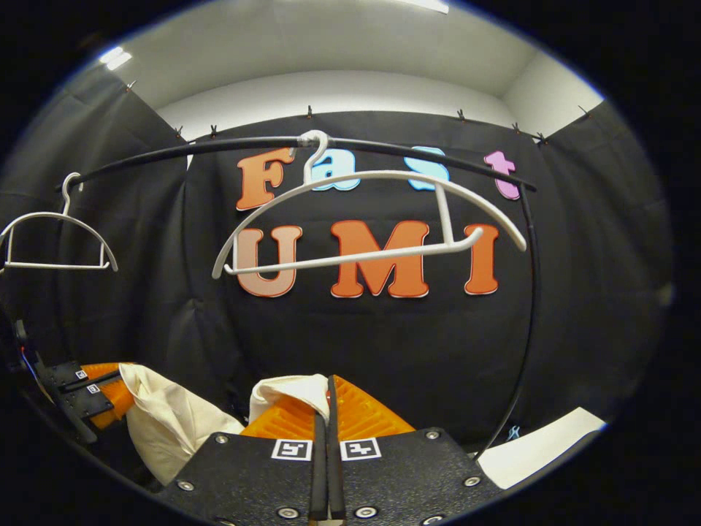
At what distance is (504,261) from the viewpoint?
85.9cm

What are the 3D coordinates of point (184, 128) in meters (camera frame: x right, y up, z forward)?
(-1.032, 1.016, 0.981)

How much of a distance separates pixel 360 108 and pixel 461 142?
2.281ft

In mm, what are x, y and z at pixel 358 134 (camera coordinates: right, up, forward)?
(54, 672, 934)

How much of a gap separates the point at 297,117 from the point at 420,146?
62.8 centimetres

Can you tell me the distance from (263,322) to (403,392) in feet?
2.21

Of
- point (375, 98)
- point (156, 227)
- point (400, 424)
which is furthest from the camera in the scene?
point (375, 98)

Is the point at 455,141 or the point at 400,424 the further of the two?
the point at 455,141

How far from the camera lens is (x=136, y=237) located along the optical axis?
2.234ft

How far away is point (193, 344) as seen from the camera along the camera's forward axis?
0.81 m

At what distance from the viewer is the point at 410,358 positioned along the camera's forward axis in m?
0.82

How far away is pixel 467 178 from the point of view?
2.905 feet

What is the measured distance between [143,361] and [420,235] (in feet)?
4.58

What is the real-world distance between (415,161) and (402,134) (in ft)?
0.61

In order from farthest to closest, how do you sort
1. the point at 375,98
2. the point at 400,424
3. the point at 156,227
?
the point at 375,98 > the point at 156,227 > the point at 400,424

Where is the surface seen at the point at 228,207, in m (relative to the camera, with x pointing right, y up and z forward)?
(-0.535, 0.286, 0.915)

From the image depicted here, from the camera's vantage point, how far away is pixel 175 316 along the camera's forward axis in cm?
79.0

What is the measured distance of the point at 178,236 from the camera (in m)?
0.82

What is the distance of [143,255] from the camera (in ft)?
2.34

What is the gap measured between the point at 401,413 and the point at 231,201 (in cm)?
129.3

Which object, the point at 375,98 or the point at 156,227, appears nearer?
the point at 156,227

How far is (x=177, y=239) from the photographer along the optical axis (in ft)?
2.68
